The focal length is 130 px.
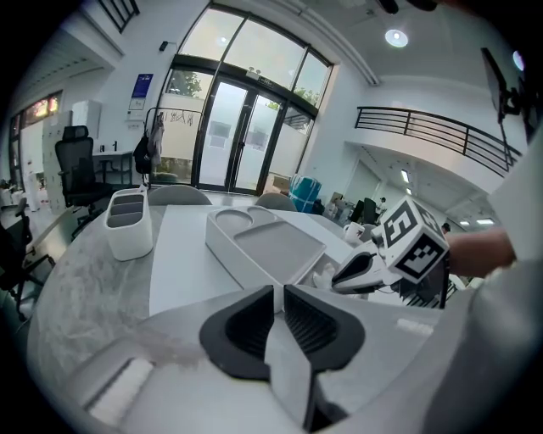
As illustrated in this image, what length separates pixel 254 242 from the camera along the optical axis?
254 millimetres

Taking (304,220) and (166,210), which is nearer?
(166,210)

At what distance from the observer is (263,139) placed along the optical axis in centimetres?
252.1

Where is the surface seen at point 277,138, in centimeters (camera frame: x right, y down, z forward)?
(7.1, -186.4, 260.3)

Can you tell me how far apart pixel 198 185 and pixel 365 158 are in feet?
17.190

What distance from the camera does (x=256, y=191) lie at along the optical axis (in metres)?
3.145

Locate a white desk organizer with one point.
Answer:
(129, 224)

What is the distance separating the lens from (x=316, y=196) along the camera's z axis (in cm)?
244.1

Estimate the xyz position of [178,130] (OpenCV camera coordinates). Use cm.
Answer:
(-172.9, -162.1, 169.8)

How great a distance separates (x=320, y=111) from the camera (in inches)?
98.39

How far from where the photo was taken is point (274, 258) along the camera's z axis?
9.08 inches

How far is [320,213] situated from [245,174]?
2.096m

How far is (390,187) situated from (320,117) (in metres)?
5.139

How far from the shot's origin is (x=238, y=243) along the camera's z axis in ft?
0.756

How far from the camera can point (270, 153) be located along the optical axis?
273.3 cm

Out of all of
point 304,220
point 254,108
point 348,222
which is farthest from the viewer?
point 348,222

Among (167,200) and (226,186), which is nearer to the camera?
(167,200)

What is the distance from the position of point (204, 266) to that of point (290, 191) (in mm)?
2358
